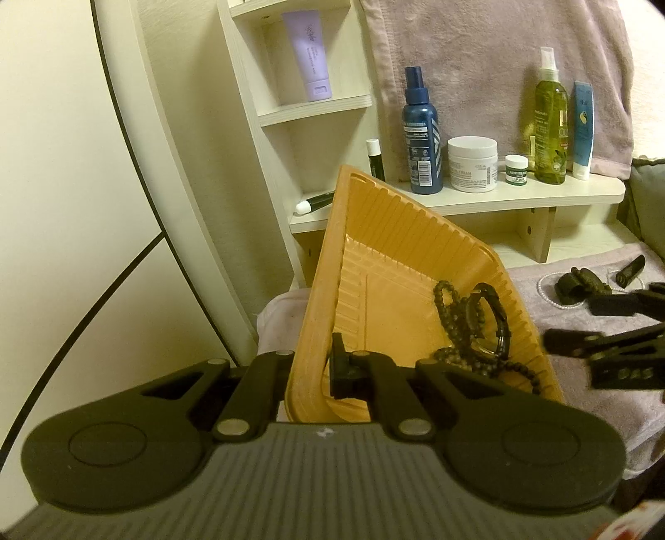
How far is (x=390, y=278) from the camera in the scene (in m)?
0.30

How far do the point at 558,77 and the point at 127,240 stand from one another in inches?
24.62

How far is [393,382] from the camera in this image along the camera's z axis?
7.7 cm

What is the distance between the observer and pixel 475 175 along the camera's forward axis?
0.32 meters

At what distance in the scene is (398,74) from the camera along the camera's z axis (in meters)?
0.31

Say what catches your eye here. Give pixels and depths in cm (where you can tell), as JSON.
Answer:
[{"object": "bead bracelet", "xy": [450, 307]}, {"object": "watch", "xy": [488, 322], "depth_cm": 27.5}, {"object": "orange tray", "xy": [398, 232], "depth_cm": 31.5}]

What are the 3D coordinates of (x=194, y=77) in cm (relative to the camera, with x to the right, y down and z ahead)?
(-18.1, -25.7, 34.1)

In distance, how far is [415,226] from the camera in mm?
313

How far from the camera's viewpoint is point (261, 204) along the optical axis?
1.490ft

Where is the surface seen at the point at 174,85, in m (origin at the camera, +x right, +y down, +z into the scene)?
(-0.213, -0.251, 0.344)

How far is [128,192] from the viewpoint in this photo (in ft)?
1.16

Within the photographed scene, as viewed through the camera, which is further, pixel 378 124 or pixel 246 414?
pixel 378 124

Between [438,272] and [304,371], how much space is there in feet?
0.89

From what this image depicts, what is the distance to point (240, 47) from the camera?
245 millimetres

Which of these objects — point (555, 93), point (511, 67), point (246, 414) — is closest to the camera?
point (246, 414)

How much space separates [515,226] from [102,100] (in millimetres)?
626

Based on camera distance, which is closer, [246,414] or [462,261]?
[246,414]

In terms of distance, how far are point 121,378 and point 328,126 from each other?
16.51 inches
